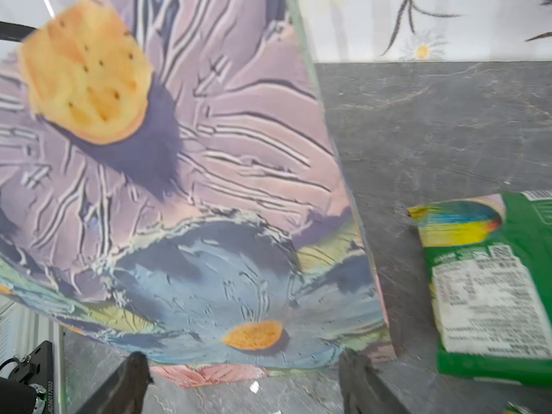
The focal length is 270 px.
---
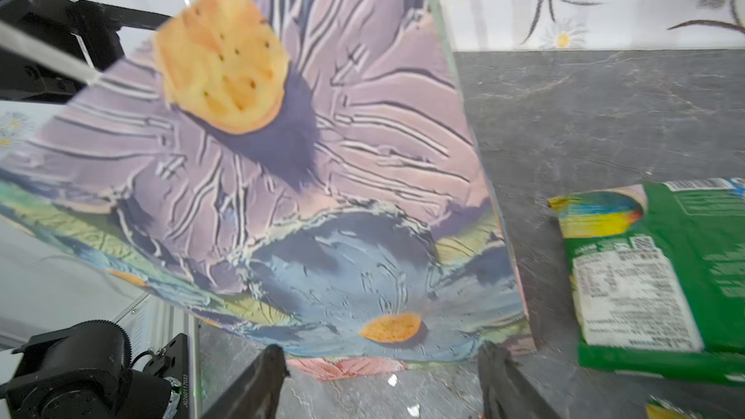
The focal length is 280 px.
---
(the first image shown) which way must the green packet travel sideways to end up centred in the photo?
left
